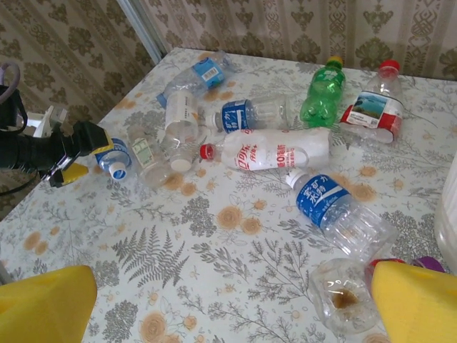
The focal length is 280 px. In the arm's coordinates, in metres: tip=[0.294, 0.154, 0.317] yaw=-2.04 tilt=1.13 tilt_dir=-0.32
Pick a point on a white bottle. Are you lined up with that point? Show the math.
White bottle: at (246, 149)
Going straight down, the gripper lands: below the image
Gap right in the image ≈ -0.051 m
Gap up in the image ≈ 0.295 m
Image right, in the arm's axes = (cos(yaw), sin(yaw)) = (cos(-2.04), sin(-2.04)) = (-0.452, -0.892)
Image up, in the arm's axes = (-sin(yaw), cos(yaw)) = (0.892, -0.452)
Move = gap right · image right + gap up · image up = -0.051 · (-0.452, -0.892) + 0.295 · (0.892, -0.452) = (0.286, -0.088) m
Target = tip + move = (0.294, 0.154) + (0.286, -0.088) = (0.580, 0.066) m
Distance to move = √(0.286² + (-0.088)²) = 0.299 m
Lined up (within 0.02 m)? 0.299 ≥ 0.02, so no
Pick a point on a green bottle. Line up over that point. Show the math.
Green bottle: at (319, 107)
Going straight down, the gripper lands: below the image
Gap right in the image ≈ 0.081 m
Gap up in the image ≈ 0.342 m
Image right, in the arm's axes = (cos(yaw), sin(yaw)) = (cos(-2.04), sin(-2.04)) = (-0.452, -0.892)
Image up, in the arm's axes = (-sin(yaw), cos(yaw)) = (0.892, -0.452)
Move = gap right · image right + gap up · image up = 0.081 · (-0.452, -0.892) + 0.342 · (0.892, -0.452) = (0.268, -0.227) m
Target = tip + move = (0.294, 0.154) + (0.268, -0.227) = (0.562, -0.073) m
Distance to move = √(0.268² + (-0.227)²) = 0.351 m
Lined up before moving (within 0.02 m)? 0.351 ≥ 0.02, so no
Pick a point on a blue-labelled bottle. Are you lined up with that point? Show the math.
Blue-labelled bottle: at (364, 235)
Going straight down, the gripper lands: below the image
Gap right in the image ≈ 0.091 m
Gap up in the image ≈ 0.122 m
Image right, in the arm's axes = (cos(yaw), sin(yaw)) = (cos(-2.04), sin(-2.04)) = (-0.452, -0.892)
Image up, in the arm's axes = (-sin(yaw), cos(yaw)) = (0.892, -0.452)
Move = gap right · image right + gap up · image up = 0.091 · (-0.452, -0.892) + 0.122 · (0.892, -0.452) = (0.068, -0.136) m
Target = tip + move = (0.294, 0.154) + (0.068, -0.136) = (0.362, 0.018) m
Distance to move = √(0.068² + (-0.136)²) = 0.152 m
Lined up (within 0.02 m)? 0.152 ≥ 0.02, so no
